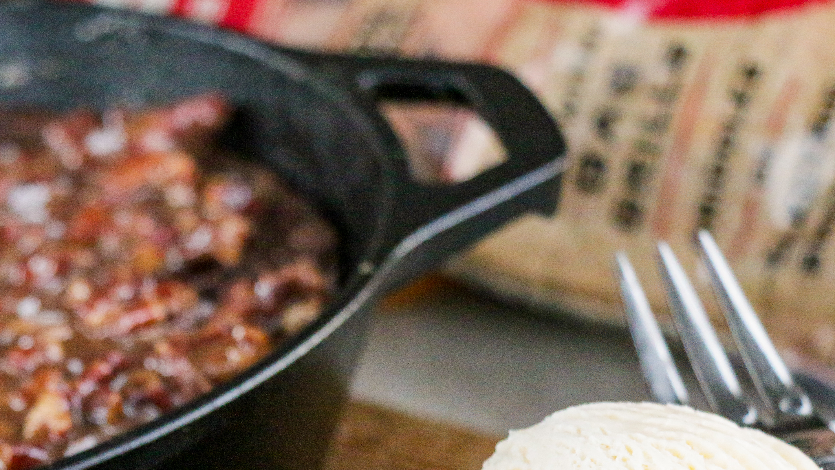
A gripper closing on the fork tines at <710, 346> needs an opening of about 1.0 in.
